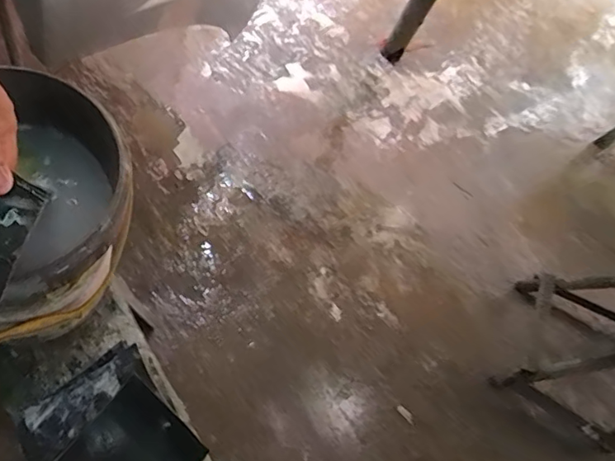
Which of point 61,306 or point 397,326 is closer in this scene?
point 61,306

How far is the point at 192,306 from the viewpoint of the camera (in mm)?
1100

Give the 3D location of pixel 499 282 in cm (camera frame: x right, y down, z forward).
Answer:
(40.9, 11.6, 131.8)

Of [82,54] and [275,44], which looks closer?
[82,54]

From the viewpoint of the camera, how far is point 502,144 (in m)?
1.550

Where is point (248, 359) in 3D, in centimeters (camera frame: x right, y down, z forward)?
(-12.6, 26.4, 108.5)

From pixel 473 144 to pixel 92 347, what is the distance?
1202mm

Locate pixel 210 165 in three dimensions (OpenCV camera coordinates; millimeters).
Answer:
(-239, -158, 1266)

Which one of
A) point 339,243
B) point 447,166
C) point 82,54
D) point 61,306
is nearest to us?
point 61,306

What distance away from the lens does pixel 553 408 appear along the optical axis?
1173mm

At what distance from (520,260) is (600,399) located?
319 millimetres

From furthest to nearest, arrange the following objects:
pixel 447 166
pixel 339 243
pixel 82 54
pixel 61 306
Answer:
1. pixel 447 166
2. pixel 339 243
3. pixel 82 54
4. pixel 61 306

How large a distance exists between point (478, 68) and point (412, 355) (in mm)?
914

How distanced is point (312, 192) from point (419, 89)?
48.2cm

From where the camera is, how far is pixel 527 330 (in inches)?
49.81

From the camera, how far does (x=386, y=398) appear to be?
112.6cm

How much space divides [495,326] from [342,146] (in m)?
0.545

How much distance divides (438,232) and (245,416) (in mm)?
629

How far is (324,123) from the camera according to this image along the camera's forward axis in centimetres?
143.7

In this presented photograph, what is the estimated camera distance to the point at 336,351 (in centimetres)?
113.9

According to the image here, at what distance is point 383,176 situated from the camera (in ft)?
4.584

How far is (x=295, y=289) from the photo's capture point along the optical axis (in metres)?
1.186

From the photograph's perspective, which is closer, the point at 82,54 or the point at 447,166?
the point at 82,54
